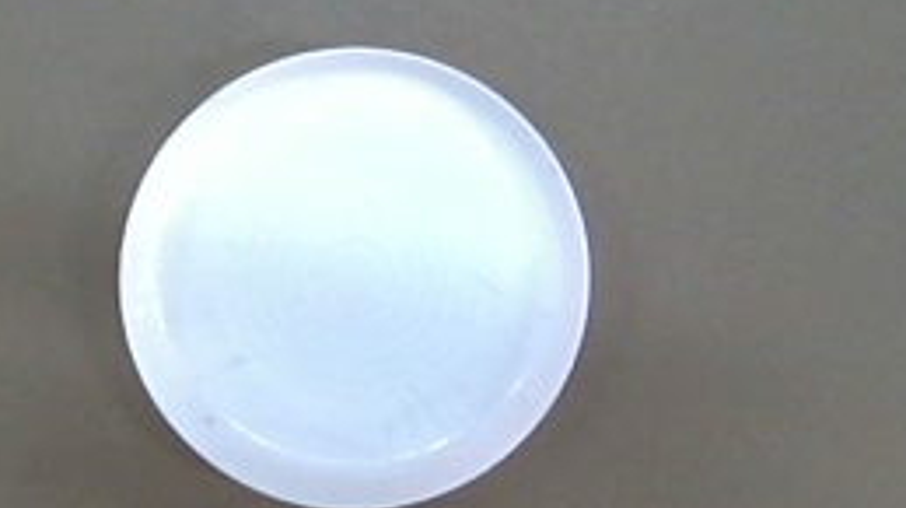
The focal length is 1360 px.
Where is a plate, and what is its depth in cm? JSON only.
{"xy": [355, 278], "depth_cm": 54.9}
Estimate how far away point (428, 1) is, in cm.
53.4
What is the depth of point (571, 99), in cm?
54.1
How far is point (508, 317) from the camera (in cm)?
55.2
